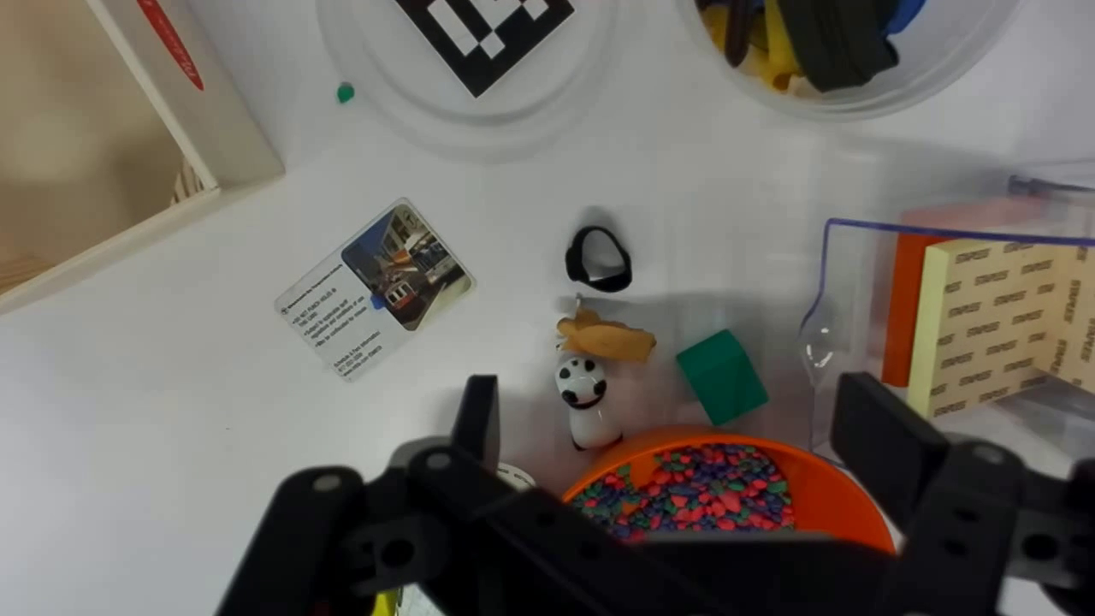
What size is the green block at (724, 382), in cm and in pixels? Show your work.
Actual size ~ 3.9 cm
Edges: (702, 341), (742, 414)
Apparent size = sqrt((742 - 702)**2 + (414 - 341)**2) = 83 px
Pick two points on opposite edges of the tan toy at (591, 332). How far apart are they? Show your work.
Actual size ~ 4.7 cm
Edges: (557, 325), (653, 345)
Apparent size = sqrt((653 - 557)**2 + (345 - 325)**2) = 98 px
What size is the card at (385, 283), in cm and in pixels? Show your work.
Actual size ~ 8.5 cm
Edges: (311, 346), (439, 239)
Apparent size = sqrt((439 - 311)**2 + (346 - 239)**2) = 167 px
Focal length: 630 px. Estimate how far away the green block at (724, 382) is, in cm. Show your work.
Distance from the camera = focal length * actual size / apparent size = 630 * 3.9 / 83 = 29.6 cm
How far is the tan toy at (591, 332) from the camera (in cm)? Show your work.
Distance from the camera = focal length * actual size / apparent size = 630 * 4.7 / 98 = 30.2 cm
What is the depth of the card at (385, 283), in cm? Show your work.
Distance from the camera = focal length * actual size / apparent size = 630 * 8.5 / 167 = 32.1 cm
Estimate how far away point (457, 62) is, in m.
0.266
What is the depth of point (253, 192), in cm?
28.4
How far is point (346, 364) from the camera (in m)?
0.315
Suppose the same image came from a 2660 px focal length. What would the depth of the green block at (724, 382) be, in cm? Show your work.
Distance from the camera = focal length * actual size / apparent size = 2660 * 3.9 / 83 = 125.0 cm
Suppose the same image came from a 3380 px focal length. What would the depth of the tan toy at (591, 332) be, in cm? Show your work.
Distance from the camera = focal length * actual size / apparent size = 3380 * 4.7 / 98 = 162.1 cm
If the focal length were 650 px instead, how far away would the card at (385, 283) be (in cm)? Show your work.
Distance from the camera = focal length * actual size / apparent size = 650 * 8.5 / 167 = 33.1 cm
